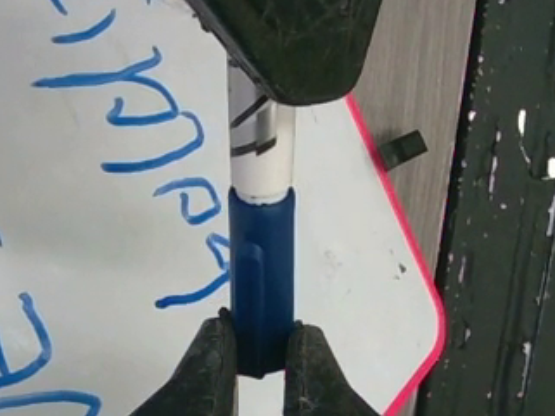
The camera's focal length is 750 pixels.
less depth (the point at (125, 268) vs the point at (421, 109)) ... The point at (125, 268).
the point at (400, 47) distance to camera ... 41.6 cm.
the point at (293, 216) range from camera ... 12.3 cm.
